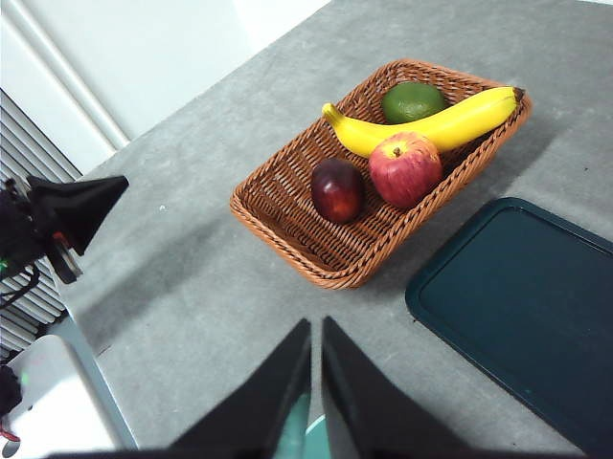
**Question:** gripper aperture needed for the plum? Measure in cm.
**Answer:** 5.3 cm

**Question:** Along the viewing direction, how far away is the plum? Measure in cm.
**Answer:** 42.5 cm

